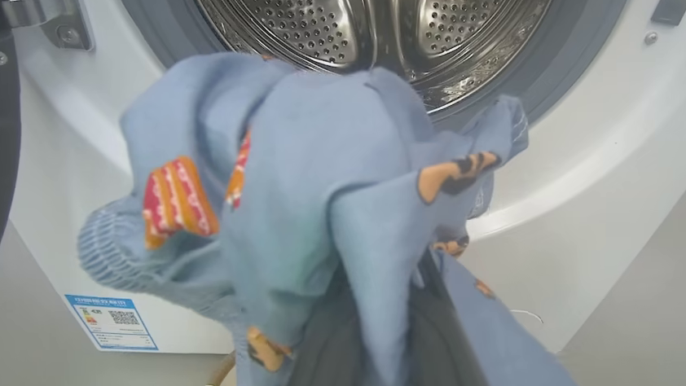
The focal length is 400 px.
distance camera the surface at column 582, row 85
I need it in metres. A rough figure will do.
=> 0.28 metres or so.
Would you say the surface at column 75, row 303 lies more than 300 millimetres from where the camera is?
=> Yep
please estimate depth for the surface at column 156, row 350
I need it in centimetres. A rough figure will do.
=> It's about 50 centimetres away.
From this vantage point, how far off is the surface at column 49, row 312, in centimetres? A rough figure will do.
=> Maybe 56 centimetres.
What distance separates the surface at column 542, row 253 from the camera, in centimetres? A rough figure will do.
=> The camera is 38 centimetres from the surface at column 542, row 253.
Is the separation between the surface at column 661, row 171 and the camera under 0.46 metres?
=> Yep
